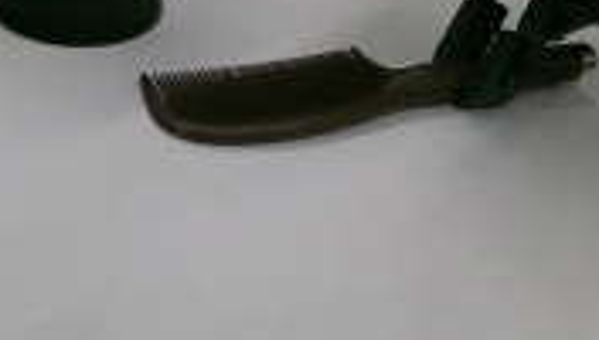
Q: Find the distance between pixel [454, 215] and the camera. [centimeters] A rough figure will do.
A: 28 cm
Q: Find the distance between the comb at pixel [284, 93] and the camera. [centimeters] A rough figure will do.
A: 31 cm
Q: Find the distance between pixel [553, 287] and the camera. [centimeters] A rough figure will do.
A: 26 cm
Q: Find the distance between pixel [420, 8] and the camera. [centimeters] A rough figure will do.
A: 42 cm
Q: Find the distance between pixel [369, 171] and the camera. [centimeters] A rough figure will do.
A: 30 cm
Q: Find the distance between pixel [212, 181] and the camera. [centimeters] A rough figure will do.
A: 27 cm
